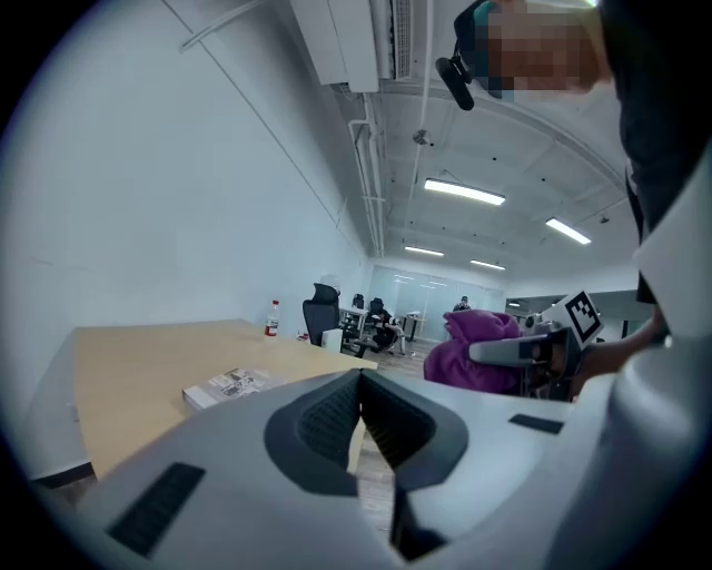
the point at (334,216) camera depth - 2.38 m.
the point at (384,267) camera range - 5.09 m.
the point at (412,293) observed depth - 4.85 m.
the point at (296,366) to the point at (353,210) straight line - 3.01 m.
